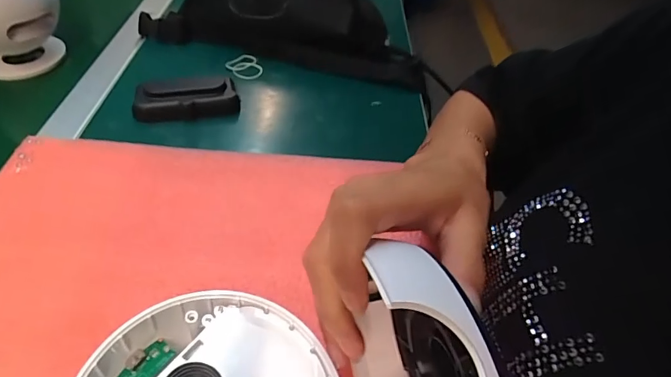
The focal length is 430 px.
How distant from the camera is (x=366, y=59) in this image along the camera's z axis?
19.85 inches

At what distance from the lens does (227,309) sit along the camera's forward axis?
21.7cm

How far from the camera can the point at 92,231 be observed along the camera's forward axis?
0.316m

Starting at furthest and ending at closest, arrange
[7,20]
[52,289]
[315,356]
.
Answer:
[7,20]
[52,289]
[315,356]

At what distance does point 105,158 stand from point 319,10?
286 mm

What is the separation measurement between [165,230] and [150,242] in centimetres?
1.4

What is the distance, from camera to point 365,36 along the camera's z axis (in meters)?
0.493

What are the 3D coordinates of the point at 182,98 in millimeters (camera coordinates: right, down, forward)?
(-157, -92, 417)

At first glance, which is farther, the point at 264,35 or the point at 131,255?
the point at 264,35

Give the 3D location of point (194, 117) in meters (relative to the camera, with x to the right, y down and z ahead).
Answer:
(-0.148, -0.074, 0.430)

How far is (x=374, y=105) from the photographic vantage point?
470 mm

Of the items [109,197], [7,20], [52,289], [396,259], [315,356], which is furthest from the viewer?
[7,20]

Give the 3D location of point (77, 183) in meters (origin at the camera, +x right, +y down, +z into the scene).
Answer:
(-0.221, -0.003, 0.341)

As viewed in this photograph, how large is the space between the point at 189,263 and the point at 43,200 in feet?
0.454

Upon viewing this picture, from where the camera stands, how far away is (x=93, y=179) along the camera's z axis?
346mm

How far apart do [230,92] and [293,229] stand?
177mm

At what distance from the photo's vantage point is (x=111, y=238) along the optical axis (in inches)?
12.39

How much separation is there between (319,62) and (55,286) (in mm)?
363

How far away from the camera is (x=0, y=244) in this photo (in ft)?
0.964

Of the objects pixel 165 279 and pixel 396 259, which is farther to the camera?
pixel 165 279

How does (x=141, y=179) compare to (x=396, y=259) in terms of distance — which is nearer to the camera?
(x=396, y=259)

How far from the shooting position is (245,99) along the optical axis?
1.489 ft

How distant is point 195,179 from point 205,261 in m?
0.083
